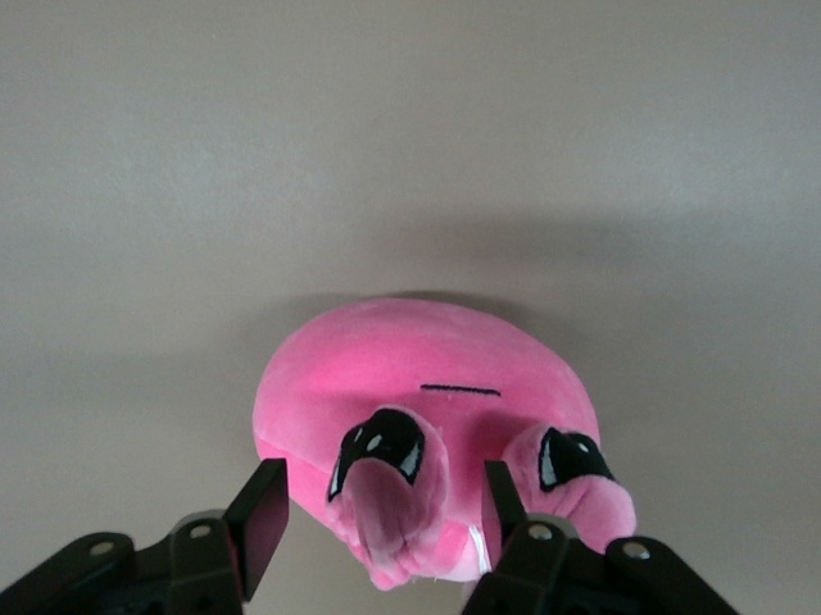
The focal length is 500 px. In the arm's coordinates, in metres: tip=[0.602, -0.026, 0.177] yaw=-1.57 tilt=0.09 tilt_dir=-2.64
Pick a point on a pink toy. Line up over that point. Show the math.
Pink toy: pixel (398, 445)
Spot straight below the gripper: (383, 500)
Offset right in the image ~ 0.005 m
Offset up in the image ~ 0.014 m
Image right, in the arm's axes = (cos(yaw), sin(yaw)) = (cos(-1.57), sin(-1.57)) = (0.001, -1.000)
Image up, in the arm's axes = (-sin(yaw), cos(yaw)) = (1.000, 0.001)
Move = offset right * image right + offset up * image up = 0.005 * (0.001, -1.000) + 0.014 * (1.000, 0.001) = (0.014, -0.005) m
Target = tip + move = (0.602, -0.026) + (0.014, -0.005) = (0.616, -0.031) m
Distance to move = sqrt(0.014**2 + (-0.005)**2) = 0.015 m
Lined up to begin with (within 0.02 m)? 0.015 < 0.02, so yes
